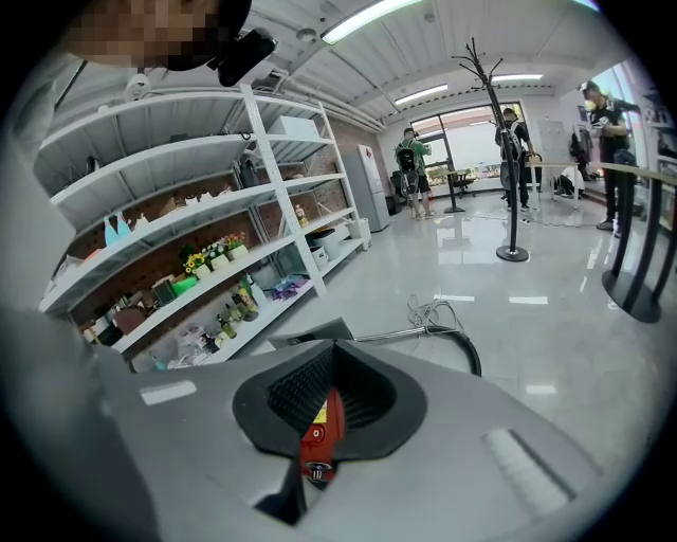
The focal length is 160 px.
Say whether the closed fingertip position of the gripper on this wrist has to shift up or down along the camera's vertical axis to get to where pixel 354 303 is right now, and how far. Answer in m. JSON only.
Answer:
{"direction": "down", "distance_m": 0.174}

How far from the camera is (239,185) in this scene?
127.9 cm

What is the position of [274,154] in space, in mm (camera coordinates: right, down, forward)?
(-604, -1138, 1286)

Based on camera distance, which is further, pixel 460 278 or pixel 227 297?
pixel 227 297

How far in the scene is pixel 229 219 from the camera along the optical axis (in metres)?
1.28

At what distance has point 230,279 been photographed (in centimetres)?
130.7

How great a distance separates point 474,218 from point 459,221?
0.27m

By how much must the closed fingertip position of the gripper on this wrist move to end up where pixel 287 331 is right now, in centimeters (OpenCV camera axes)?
(-34.1, 36.8, 94.4)

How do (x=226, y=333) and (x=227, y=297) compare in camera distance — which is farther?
(x=227, y=297)

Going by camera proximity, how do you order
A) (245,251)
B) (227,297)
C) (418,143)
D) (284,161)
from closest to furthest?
1. (245,251)
2. (227,297)
3. (284,161)
4. (418,143)

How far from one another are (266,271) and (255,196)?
2.538ft

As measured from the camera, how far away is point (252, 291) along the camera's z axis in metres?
1.05

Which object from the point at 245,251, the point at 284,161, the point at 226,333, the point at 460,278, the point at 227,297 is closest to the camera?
the point at 226,333

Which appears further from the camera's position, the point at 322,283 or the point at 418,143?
the point at 418,143

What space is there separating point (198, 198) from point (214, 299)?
0.90 m

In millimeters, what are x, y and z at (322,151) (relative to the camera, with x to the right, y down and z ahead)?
(-243, -1957, 2252)

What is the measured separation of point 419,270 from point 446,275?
22.9 cm

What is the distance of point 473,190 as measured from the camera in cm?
331.9

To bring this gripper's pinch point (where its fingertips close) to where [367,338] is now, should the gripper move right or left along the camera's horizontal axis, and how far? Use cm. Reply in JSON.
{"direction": "right", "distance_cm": 16.7}

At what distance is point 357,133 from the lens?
3.15 m

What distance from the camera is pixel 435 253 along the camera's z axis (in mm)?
1372

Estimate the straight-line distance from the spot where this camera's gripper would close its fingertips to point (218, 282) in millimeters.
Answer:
911

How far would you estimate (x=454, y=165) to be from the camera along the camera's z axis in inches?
133.78

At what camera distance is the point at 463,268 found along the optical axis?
1.02 metres

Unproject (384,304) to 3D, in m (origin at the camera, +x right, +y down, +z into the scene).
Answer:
(0.311, 0.215, 1.011)

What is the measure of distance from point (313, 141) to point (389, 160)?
3986 mm

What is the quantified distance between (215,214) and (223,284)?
24.02 inches
